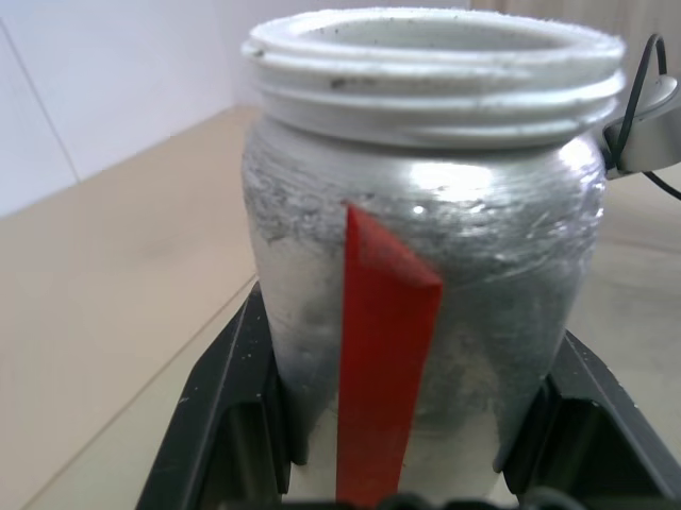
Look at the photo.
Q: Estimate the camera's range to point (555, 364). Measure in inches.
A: Close to 2.5 inches.
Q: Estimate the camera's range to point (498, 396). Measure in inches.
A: Close to 2.3 inches.
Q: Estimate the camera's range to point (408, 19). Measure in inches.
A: Close to 2.6 inches.
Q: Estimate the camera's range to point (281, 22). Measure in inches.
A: Close to 2.4 inches.
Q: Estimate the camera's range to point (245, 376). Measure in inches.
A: Close to 2.4 inches.
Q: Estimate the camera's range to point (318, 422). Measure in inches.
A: Close to 2.4 inches.
